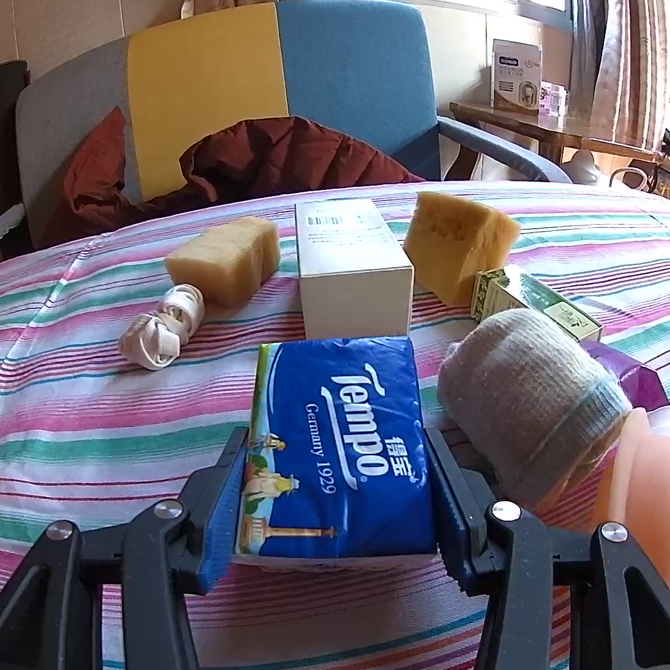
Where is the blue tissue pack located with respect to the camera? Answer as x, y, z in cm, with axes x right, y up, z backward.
(0.0, -3.3, -9.8)
